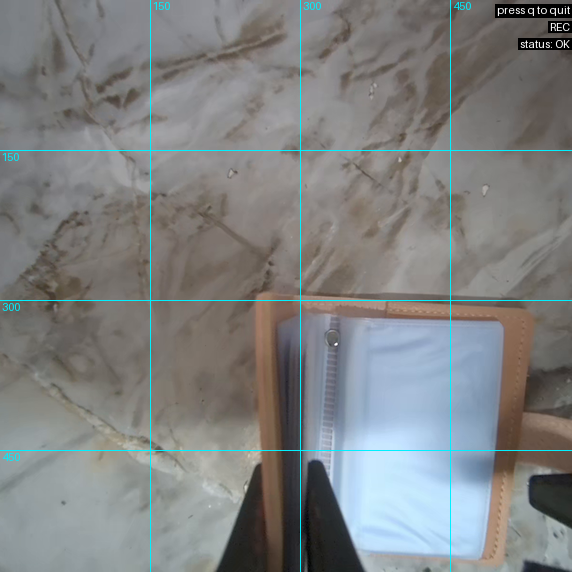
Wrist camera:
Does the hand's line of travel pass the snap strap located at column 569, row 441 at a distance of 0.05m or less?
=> no
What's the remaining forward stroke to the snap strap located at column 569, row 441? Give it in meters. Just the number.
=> 0.024
